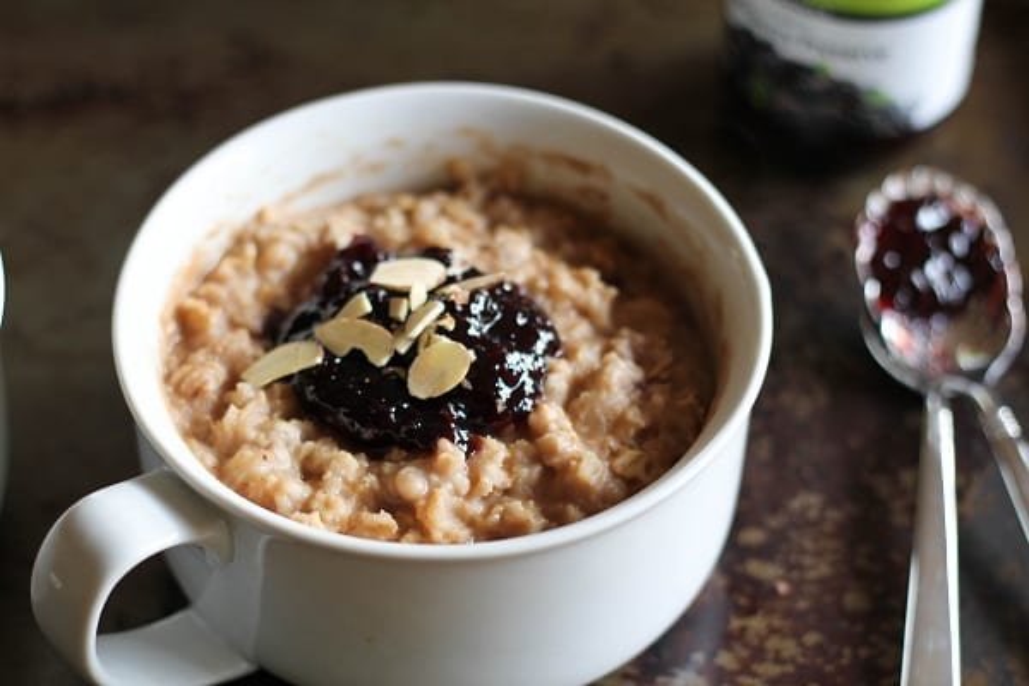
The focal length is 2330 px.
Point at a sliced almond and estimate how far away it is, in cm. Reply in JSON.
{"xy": [283, 362], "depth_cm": 41.8}
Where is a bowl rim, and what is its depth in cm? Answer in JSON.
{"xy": [503, 544], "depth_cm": 37.6}
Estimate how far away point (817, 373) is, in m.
0.483
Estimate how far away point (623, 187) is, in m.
0.456
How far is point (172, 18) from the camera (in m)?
0.566
